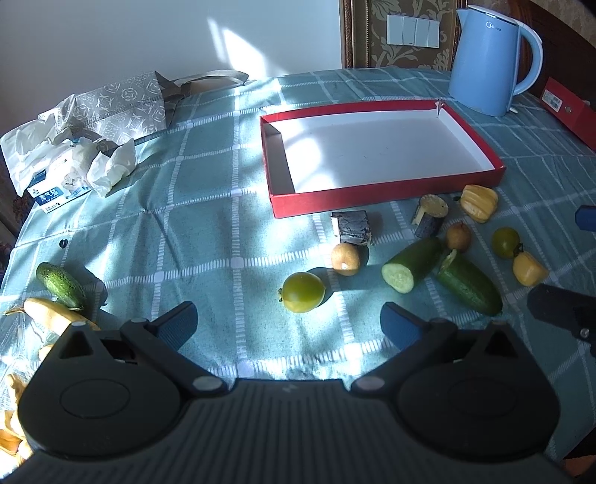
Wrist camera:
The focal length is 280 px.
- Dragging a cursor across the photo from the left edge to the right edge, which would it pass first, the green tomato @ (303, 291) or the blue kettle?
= the green tomato
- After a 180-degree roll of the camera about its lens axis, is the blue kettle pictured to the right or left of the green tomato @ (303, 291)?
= left
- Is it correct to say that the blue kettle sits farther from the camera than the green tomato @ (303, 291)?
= yes
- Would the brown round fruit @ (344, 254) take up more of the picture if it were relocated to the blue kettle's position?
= no
